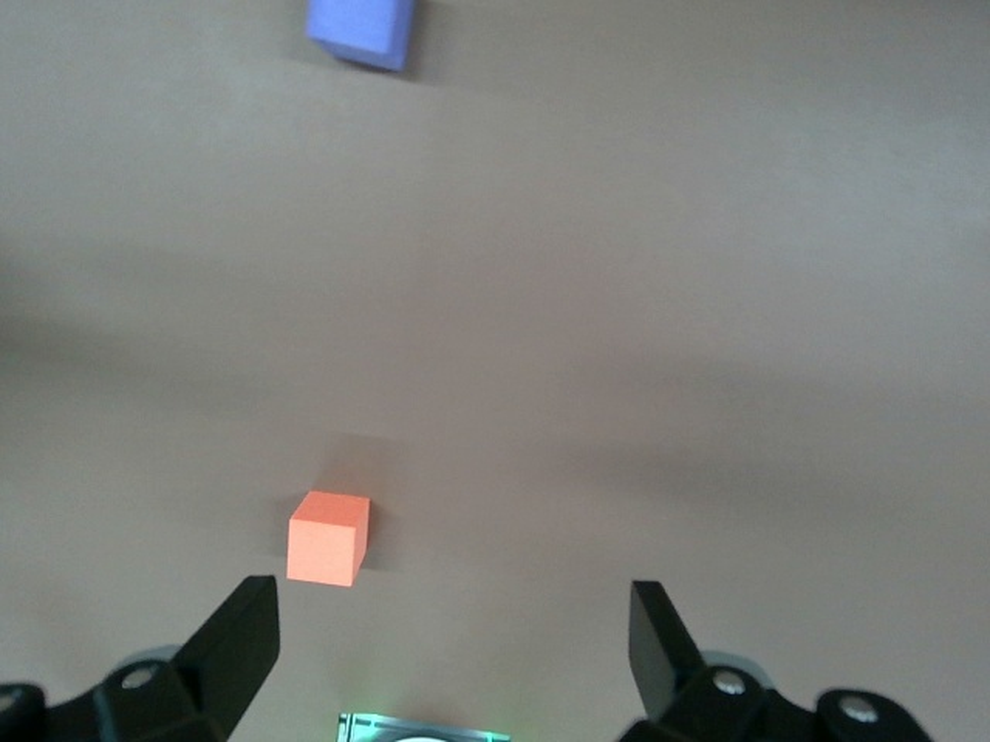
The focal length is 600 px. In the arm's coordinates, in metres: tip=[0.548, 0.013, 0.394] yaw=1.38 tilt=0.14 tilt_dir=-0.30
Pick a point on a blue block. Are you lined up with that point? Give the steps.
Blue block: pixel (365, 31)
Going straight down, the gripper lands at: (488, 329)
Error right in the picture ≈ -0.084 m
Error up in the picture ≈ 0.229 m
Picture right, in the arm's axes = (cos(yaw), sin(yaw)) = (cos(1.38), sin(1.38)) = (0.190, 0.982)
Picture up, in the arm's axes = (-sin(yaw), cos(yaw)) = (-0.982, 0.190)
Move = error right × picture right + error up × picture up = -0.084 × (0.190, 0.982) + 0.229 × (-0.982, 0.190) = (-0.241, -0.039) m
Target = tip + move = (0.548, 0.013) + (-0.241, -0.039) = (0.307, -0.026) m
Distance to move = √((-0.241)² + (-0.039)²) = 0.244 m
Lined up (within 0.02 m)? 0.244 ≥ 0.02, so no
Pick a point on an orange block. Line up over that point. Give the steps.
Orange block: pixel (328, 526)
Going straight down, the gripper lands at: (488, 329)
Error right in the picture ≈ -0.144 m
Error up in the picture ≈ -0.169 m
Picture right, in the arm's axes = (cos(yaw), sin(yaw)) = (cos(1.38), sin(1.38)) = (0.190, 0.982)
Picture up, in the arm's axes = (-sin(yaw), cos(yaw)) = (-0.982, 0.190)
Move = error right × picture right + error up × picture up = -0.144 × (0.190, 0.982) + (-0.169) × (-0.982, 0.190) = (0.139, -0.174) m
Target = tip + move = (0.548, 0.013) + (0.139, -0.174) = (0.687, -0.161) m
Distance to move = √(0.139² + (-0.174)²) = 0.223 m
Lined up already (within 0.02 m)? 0.223 ≥ 0.02, so no
